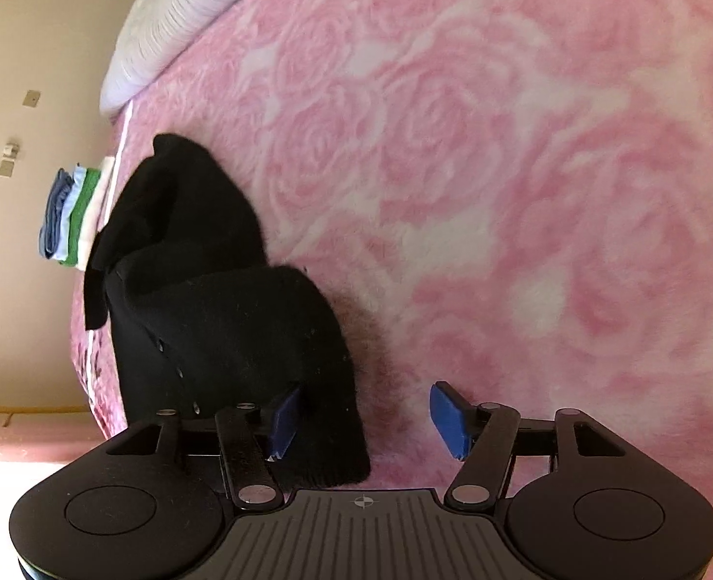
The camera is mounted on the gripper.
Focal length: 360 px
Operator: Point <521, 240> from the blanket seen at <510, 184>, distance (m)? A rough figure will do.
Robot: 0.03 m
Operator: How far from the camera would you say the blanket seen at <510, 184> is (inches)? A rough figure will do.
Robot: 6 in
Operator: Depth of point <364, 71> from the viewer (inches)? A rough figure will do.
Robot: 9 in
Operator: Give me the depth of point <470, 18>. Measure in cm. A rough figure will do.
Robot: 17 cm
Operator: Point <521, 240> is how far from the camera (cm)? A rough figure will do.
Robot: 14 cm
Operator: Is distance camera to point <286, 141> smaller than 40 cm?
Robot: yes
